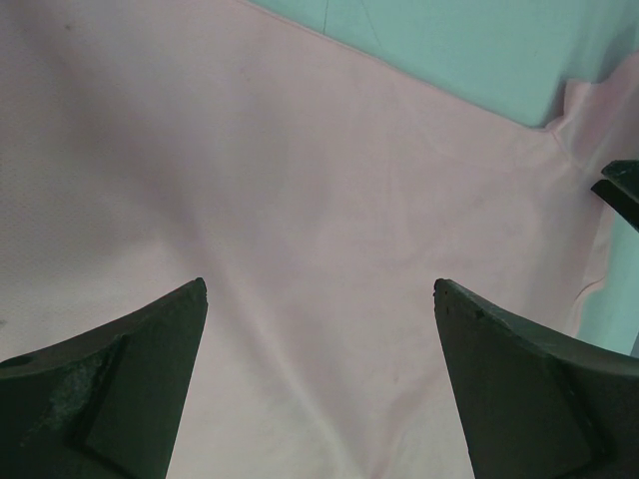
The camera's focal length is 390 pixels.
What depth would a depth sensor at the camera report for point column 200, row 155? about 16.3 centimetres
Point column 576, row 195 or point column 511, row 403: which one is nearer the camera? point column 511, row 403
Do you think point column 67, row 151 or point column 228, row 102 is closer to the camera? point column 67, row 151
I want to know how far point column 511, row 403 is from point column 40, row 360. about 10.0 centimetres
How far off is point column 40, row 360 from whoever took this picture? about 7.3 centimetres
